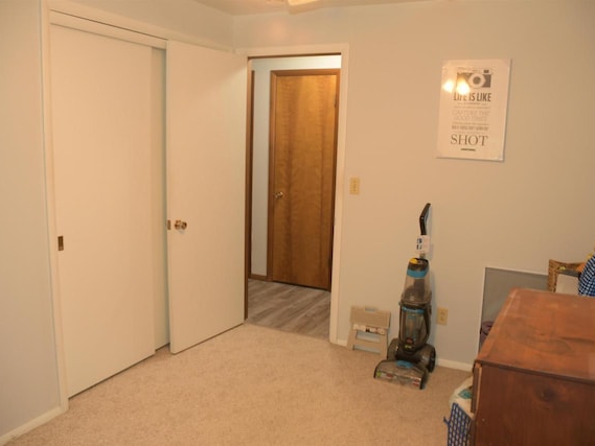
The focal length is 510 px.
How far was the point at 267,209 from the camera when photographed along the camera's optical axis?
5278 mm

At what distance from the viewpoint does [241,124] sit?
12.5 feet

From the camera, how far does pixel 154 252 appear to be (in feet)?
11.1

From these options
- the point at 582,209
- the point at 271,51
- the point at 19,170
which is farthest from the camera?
the point at 271,51

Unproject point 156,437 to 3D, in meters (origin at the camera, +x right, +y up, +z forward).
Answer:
(-0.70, -1.06, 2.54)

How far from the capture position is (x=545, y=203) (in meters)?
3.06

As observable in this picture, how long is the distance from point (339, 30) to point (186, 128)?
123cm

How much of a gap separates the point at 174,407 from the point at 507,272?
2.14 m

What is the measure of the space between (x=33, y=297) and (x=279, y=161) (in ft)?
9.89

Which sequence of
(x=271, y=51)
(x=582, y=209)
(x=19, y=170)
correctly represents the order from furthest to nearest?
(x=271, y=51), (x=582, y=209), (x=19, y=170)

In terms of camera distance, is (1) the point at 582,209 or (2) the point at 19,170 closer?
(2) the point at 19,170

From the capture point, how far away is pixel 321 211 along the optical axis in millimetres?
5019

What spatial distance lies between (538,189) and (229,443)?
88.8 inches

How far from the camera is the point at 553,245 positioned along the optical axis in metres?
3.07

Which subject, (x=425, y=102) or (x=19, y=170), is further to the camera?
(x=425, y=102)

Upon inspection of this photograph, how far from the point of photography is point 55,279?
8.55ft

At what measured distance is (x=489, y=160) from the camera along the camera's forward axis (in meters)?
3.15

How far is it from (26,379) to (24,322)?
30 centimetres

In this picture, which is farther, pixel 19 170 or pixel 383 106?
pixel 383 106

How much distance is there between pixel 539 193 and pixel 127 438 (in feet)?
8.70

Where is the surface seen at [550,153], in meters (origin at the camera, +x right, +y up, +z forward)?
(1.49, 0.41, 3.01)

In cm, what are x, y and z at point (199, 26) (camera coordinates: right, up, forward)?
(-66, 133, 347)

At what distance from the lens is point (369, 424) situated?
2711 mm
